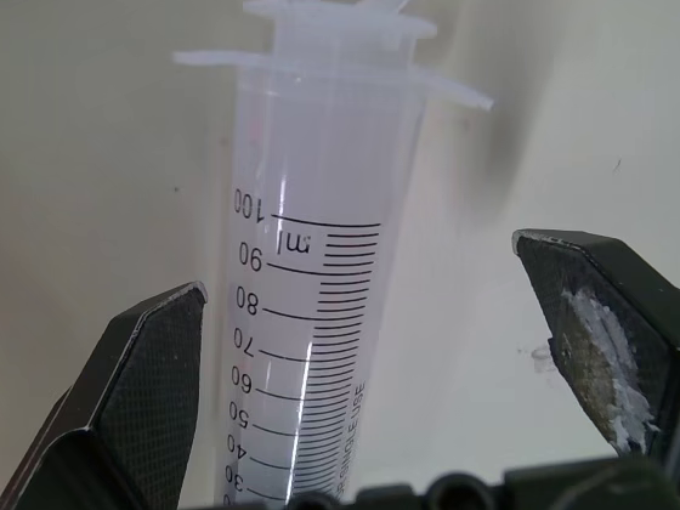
By how much does the camera's distance to the surface at (445,345) exceed its distance to the surface at (163,15)? Answer: 0.030 meters
Find the depth of the surface at (282,323). Answer: 0.091 meters
is the camera less than 0.2 meters away from the surface at (370,355) Answer: yes
What is the true 3D distance from the surface at (231,344) to the surface at (612,462)? Answer: 0.069 meters
whether the surface at (231,344) is farther from the viewer than the surface at (612,462) Answer: yes
Give me the direct distance from the surface at (370,355) to the surface at (282,323). Answer: 0.021 meters
How far off is the surface at (163,15) from the surface at (585,264)? Answer: 0.090 meters
The surface at (585,264) — depth? Answer: 0.076 meters
